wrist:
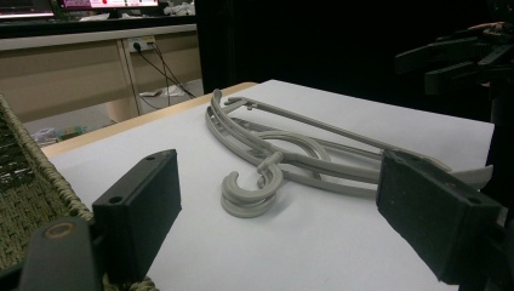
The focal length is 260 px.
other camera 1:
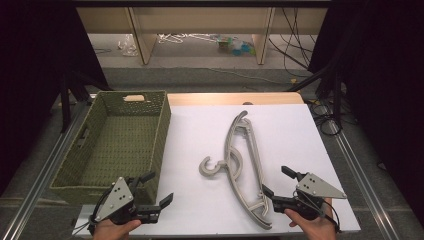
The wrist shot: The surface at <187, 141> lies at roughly 43 cm from the camera.
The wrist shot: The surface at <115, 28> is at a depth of 142 cm.
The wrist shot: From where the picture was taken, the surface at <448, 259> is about 7 cm away.
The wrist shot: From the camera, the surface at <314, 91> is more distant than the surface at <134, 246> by 58 cm.
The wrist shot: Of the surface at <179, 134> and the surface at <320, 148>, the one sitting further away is the surface at <179, 134>.
